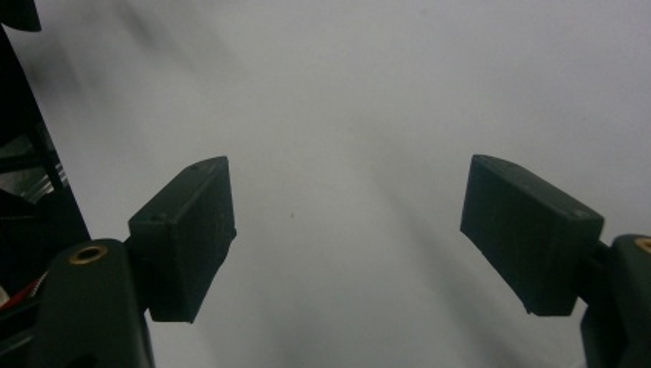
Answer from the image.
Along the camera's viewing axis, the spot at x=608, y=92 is 15.0 cm out.
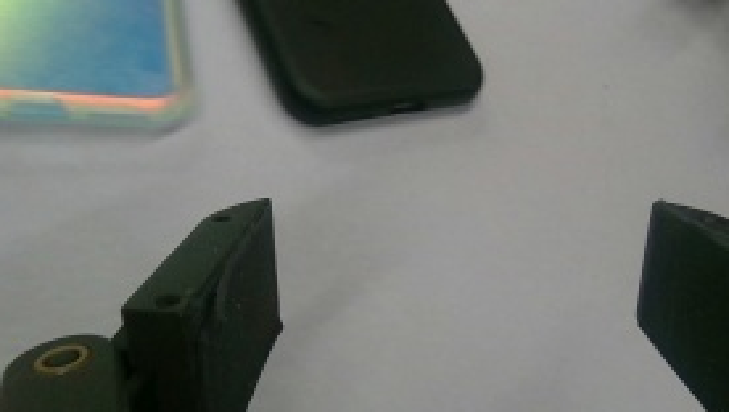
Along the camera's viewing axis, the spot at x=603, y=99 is 24.4 cm out.
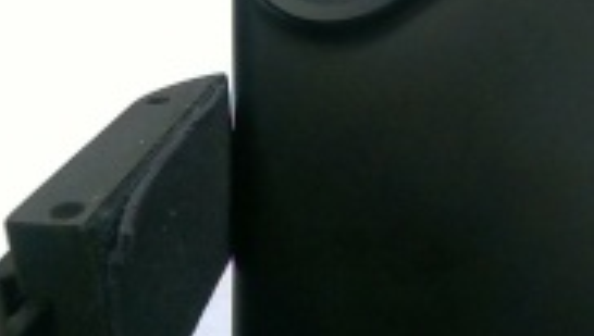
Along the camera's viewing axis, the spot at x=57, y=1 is 29.6 cm out.
